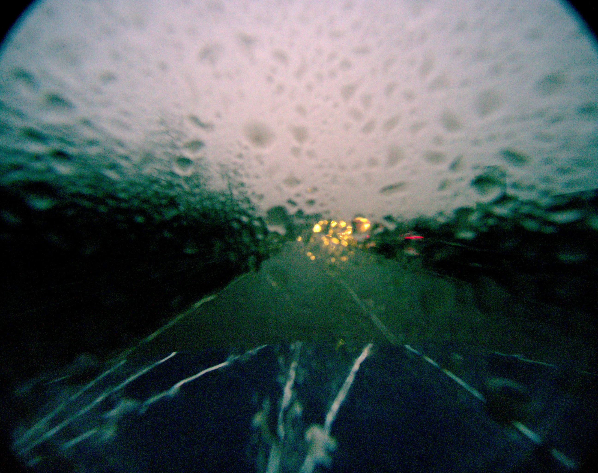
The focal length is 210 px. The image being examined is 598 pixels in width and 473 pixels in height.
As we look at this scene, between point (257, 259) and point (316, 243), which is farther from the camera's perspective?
point (257, 259)

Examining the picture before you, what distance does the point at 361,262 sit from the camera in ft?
40.4

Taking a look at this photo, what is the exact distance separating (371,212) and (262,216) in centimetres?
7233

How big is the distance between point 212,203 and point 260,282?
6310 cm

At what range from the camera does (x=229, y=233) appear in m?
37.4

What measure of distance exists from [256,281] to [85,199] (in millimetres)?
17489

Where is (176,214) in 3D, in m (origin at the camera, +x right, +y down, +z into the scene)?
(-18.35, -3.55, 31.18)

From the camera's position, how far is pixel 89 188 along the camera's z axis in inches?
705

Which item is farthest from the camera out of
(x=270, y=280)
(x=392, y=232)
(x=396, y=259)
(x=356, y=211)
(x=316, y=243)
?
(x=392, y=232)

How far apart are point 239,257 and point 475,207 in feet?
31.3

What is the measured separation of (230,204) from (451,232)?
3793 cm

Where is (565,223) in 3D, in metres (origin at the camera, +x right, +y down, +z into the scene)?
(20.44, -1.17, 16.16)

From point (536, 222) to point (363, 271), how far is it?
2039 cm

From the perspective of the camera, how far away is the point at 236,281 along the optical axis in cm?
805

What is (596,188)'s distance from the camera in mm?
32789

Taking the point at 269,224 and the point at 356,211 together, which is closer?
the point at 356,211

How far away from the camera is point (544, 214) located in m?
18.0

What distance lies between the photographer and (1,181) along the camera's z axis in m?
23.7

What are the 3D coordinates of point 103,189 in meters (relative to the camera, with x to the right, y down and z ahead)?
(-16.51, -4.14, 17.66)

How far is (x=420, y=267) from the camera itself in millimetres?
9957

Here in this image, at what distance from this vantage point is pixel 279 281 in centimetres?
789

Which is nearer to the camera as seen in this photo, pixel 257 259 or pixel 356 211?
pixel 356 211

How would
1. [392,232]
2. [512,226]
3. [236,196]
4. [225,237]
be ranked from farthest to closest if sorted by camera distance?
[392,232], [236,196], [225,237], [512,226]
